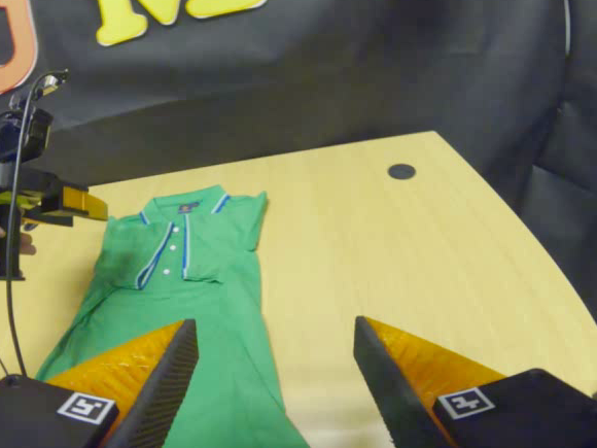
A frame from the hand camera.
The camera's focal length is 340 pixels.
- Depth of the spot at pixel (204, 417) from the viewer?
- 27.5 centimeters
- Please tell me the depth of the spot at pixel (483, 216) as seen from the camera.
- 45.3 centimeters
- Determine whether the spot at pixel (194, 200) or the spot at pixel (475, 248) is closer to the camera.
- the spot at pixel (475, 248)
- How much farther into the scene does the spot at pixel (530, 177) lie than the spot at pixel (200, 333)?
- 41.2 centimeters
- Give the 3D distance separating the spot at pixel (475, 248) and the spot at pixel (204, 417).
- 40.0 centimeters
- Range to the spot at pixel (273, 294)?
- 40.9 centimeters
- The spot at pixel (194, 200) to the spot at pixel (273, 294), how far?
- 29.3 centimeters
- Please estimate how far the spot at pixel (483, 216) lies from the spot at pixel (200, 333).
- 43.6 centimeters
